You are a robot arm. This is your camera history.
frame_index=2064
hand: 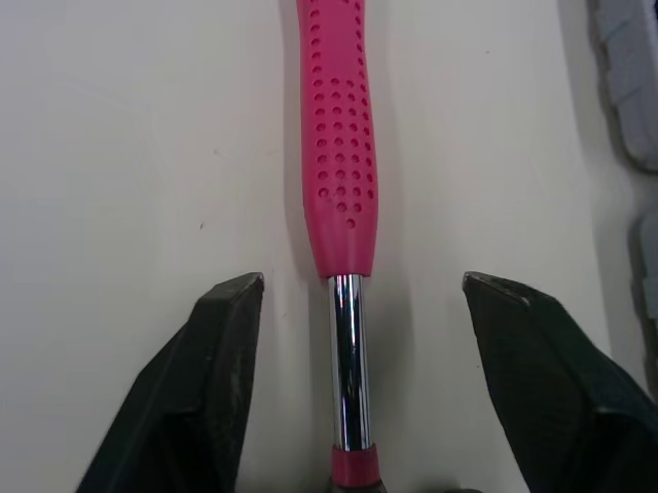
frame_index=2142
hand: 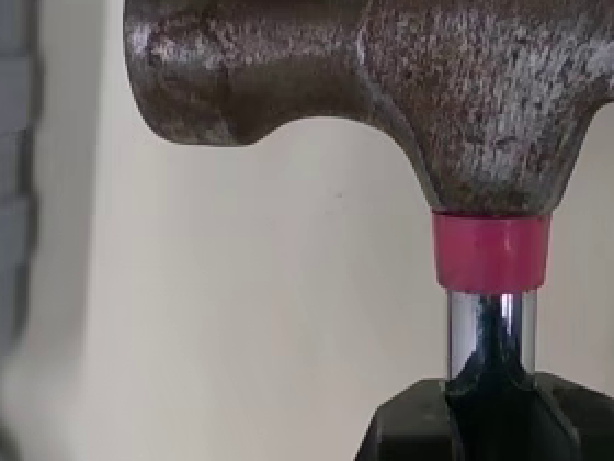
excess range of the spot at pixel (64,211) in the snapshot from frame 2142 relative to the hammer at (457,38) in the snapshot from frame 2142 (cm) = 8.4
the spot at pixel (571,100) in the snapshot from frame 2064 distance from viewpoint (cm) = 14.4
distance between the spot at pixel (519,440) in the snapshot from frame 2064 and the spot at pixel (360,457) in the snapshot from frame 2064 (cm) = 3.8
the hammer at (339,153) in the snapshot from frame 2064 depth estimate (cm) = 11.0
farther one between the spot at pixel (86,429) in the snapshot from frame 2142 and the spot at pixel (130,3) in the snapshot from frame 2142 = spot at pixel (86,429) in the snapshot from frame 2142
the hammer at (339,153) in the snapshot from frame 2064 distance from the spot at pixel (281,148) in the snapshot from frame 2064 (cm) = 1.9
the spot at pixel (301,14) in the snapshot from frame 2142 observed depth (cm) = 9.2
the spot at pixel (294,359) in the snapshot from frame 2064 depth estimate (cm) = 10.8
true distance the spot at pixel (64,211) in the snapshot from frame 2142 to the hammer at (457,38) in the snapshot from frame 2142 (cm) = 10.5
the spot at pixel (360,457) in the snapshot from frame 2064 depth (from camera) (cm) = 9.6
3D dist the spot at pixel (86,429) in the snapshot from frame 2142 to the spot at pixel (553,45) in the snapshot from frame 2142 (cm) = 13.2
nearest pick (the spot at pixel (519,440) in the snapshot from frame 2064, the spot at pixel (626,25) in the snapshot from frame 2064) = spot at pixel (519,440) in the snapshot from frame 2064
